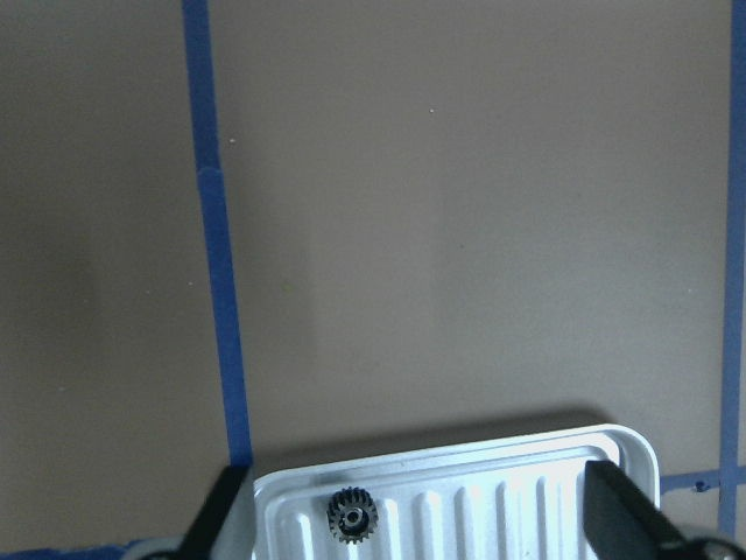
Do the gripper's fingertips sit within 20 centimeters of the ribbed silver tray at column 498, row 498, measured in a straight line? Yes or no? Answer: yes
Which direction should the gripper move sideways to line up with the bearing gear? Answer: left
